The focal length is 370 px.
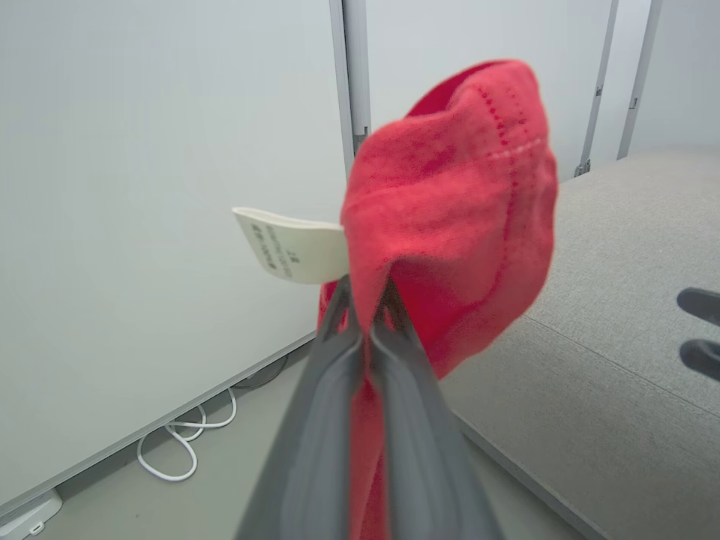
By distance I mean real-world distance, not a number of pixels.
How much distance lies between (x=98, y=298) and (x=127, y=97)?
29.4 cm

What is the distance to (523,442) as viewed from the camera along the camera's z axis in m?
0.476

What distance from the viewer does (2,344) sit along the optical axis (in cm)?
49.8

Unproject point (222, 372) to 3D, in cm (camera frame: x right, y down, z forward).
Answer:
(-27.4, 20.5, 74.2)

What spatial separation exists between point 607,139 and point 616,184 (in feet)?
2.648

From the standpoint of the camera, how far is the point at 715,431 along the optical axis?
0.985 feet

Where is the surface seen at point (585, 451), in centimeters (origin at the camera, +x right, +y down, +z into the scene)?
(25.4, 20.5, 39.7)

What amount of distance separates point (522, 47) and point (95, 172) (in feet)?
3.317

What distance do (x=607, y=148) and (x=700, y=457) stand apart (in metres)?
1.376

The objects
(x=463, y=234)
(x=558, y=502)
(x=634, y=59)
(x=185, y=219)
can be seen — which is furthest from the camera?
(x=634, y=59)

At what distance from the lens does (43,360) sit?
0.537 meters

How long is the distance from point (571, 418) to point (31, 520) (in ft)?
2.797

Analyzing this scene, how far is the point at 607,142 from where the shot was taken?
1328 mm

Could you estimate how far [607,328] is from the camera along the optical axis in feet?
1.283

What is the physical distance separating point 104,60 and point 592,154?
5.187 ft

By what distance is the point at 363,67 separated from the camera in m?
0.686

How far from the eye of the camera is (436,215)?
7.7 centimetres

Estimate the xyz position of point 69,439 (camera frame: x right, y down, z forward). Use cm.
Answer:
(-47.5, 27.8, 60.0)

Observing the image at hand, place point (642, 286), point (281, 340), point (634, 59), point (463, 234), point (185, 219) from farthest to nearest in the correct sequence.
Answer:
1. point (634, 59)
2. point (281, 340)
3. point (185, 219)
4. point (642, 286)
5. point (463, 234)

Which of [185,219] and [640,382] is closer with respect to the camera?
[640,382]

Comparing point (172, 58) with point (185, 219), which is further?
point (185, 219)

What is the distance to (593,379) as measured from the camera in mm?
378

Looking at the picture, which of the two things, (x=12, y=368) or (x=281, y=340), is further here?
(x=281, y=340)
